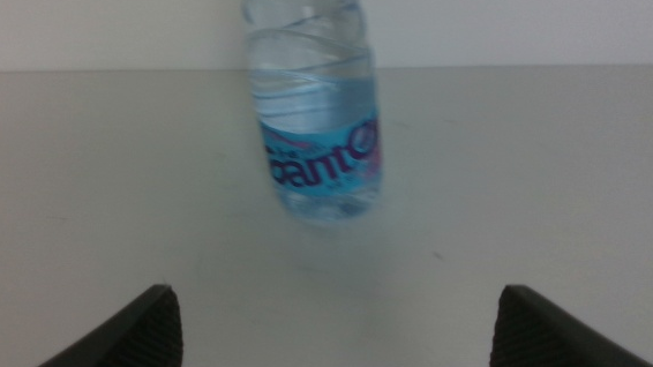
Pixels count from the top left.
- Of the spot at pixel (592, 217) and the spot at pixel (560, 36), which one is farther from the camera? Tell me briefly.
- The spot at pixel (560, 36).
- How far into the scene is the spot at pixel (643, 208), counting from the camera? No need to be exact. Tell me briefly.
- The depth is 293 mm.
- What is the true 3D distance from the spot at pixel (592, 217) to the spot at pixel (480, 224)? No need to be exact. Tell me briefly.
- ~59 mm
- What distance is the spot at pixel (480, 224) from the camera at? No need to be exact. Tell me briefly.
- It's about 294 mm away.
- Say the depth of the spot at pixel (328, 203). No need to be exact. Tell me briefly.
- I'd estimate 294 mm.
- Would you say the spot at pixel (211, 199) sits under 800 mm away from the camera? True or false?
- true
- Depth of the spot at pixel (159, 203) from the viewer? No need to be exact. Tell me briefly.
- Its depth is about 339 mm.
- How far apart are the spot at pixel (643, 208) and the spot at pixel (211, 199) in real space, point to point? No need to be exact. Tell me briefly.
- Around 251 mm.
